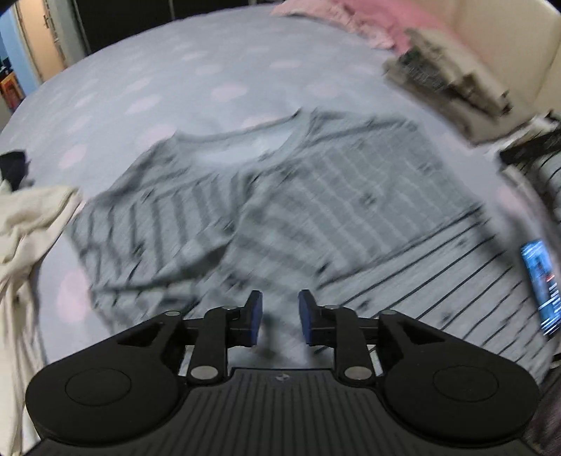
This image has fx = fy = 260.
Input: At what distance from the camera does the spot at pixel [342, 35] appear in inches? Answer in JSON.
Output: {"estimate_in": 28.2}
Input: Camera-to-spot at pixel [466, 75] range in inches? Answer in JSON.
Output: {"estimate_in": 13.2}
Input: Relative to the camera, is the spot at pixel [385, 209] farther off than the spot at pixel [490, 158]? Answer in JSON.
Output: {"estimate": false}
